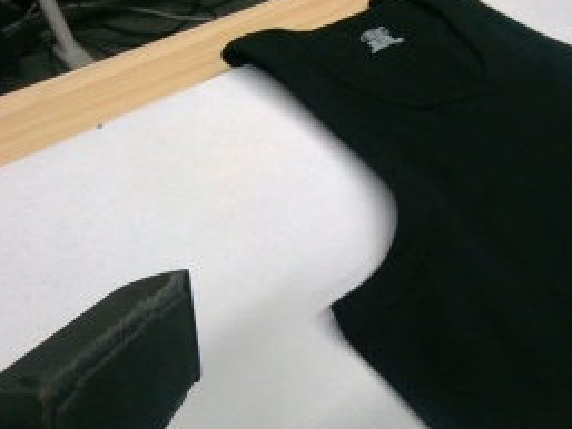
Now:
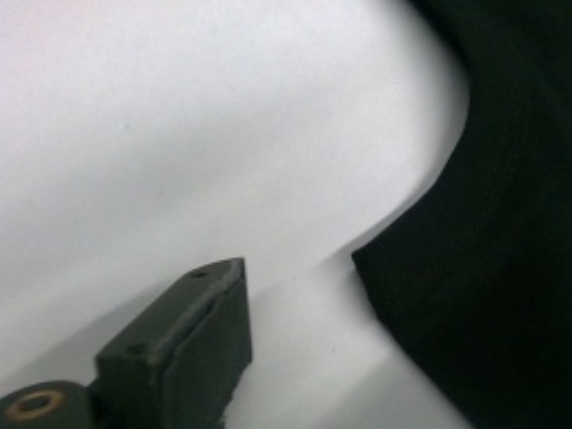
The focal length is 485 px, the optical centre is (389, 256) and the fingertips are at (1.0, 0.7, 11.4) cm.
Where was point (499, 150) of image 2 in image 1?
[415, 246]
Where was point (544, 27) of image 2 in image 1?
[449, 172]
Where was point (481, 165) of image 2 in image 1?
[405, 256]
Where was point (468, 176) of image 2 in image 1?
[397, 262]
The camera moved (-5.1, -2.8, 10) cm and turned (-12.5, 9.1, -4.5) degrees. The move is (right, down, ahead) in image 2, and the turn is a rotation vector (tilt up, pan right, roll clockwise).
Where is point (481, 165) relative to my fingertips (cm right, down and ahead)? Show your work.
Match in image 1: (405, 256)
Lens distortion: small
With the camera's turn undone = (405, 256) rotated by (12.5, -9.1, 4.5) degrees = (331, 146)
Disparity in x = 331 - 481 = -150 px
Pixels from centre = 331 - 389 = -58 px
Depth = (focal length * move right - pixels from centre * move ahead) / disparity = (485 * (-5.1) - (-58) * 10) / (-150) = (-2473.5 - (-580)) / (-150) = -1893.5 / (-150) = 12.6 cm
Right of the camera = (x - centre x) * depth / focal length = (481 - 389) * 12.6 / 485 = 2.4 cm
Down from the camera = (y - centre y) * depth / focal length = (165 - 256) * 12.6 / 485 = -2.4 cm
From the fingertips = (right, down, depth) - fingertips = (2.4, -2.4, 12.6) - (1.0, 0.7, 11.4) = (1.4, -3.1, 1.2) cm
If I closed now, would that point be between the fingertips? no
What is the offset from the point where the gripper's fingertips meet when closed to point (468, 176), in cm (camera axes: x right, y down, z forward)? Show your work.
Match in image 1: (397, 262)
Lens distortion: small
With the camera's turn undone = (397, 262) rotated by (12.5, -9.1, 4.5) degrees = (322, 152)
Disparity in x = 322 - 468 = -146 px
Pixels from centre = 322 - 389 = -67 px
Depth = (focal length * move right - pixels from centre * move ahead) / disparity = (485 * (-5.1) - (-67) * 10) / (-146) = (-2473.5 - (-670)) / (-146) = -1803.5 / (-146) = 12.4 cm
Right of the camera = (x - centre x) * depth / focal length = (468 - 389) * 12.4 / 485 = 2.0 cm
Down from the camera = (y - centre y) * depth / focal length = (176 - 256) * 12.4 / 485 = -2.0 cm
From the fingertips = (right, down, depth) - fingertips = (2.0, -2.0, 12.4) - (1.0, 0.7, 11.4) = (1.0, -2.7, 1.0) cm
If I closed now, would that point be between the fingertips? no
